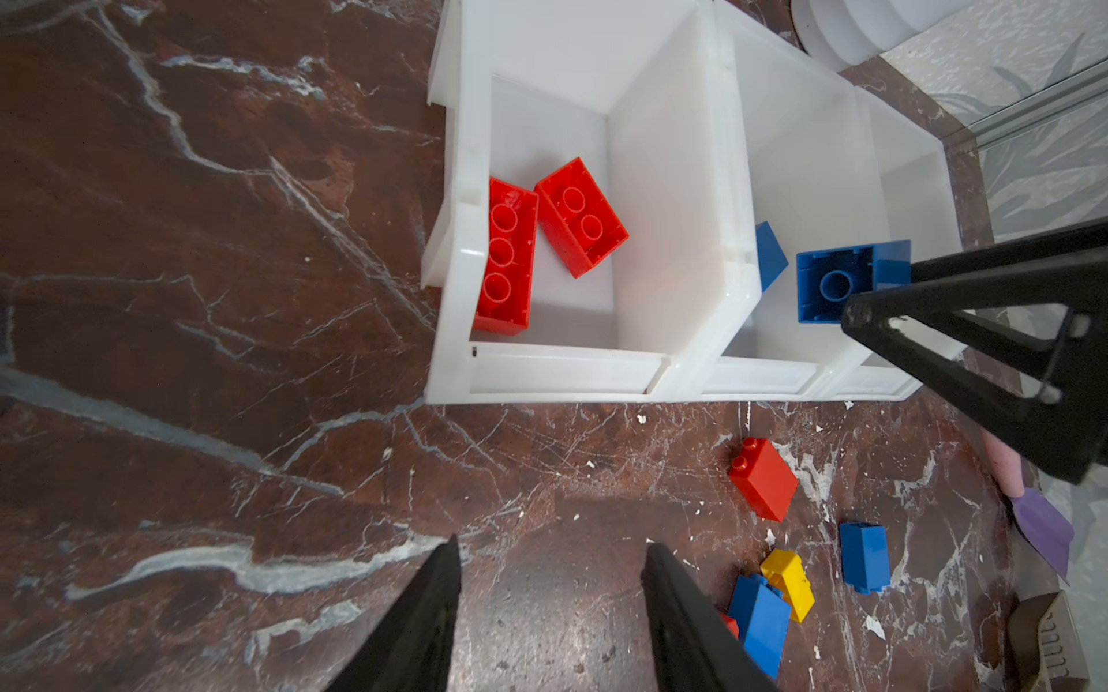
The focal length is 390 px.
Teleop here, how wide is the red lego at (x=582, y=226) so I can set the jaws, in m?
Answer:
Probably around 0.037 meters.
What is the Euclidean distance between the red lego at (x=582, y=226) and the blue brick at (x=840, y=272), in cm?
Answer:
They're about 12.3 centimeters apart.
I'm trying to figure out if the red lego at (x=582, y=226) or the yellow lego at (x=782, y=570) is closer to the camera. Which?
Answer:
The red lego, it seems.
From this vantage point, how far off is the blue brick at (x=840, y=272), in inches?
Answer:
It's roughly 7.1 inches from the lens.
